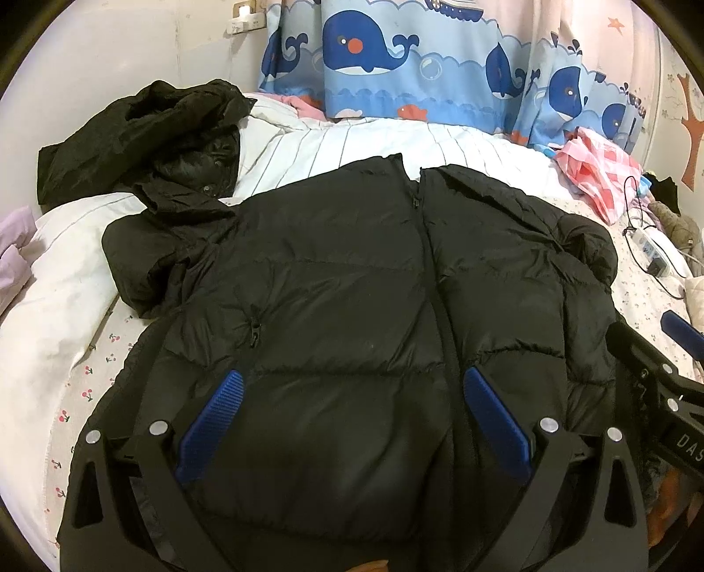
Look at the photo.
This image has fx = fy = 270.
In this image, the depth of the spot at pixel [460, 288] is roughly 24.6cm.
The depth at the spot at pixel [320, 373] is 18.5cm.
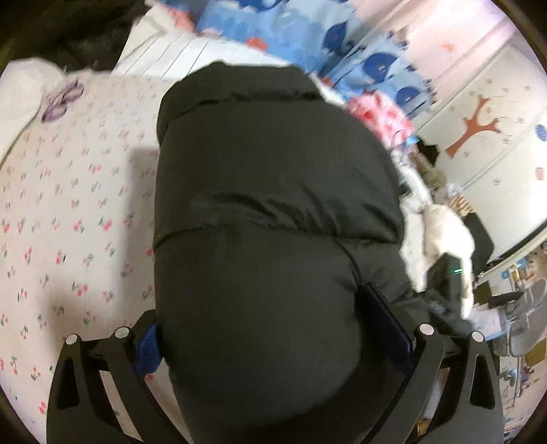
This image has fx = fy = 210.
In this image, the depth of the spot at pixel [96, 233] is roughly 16.8cm.
The depth at the spot at pixel [326, 91] is 72.4cm.
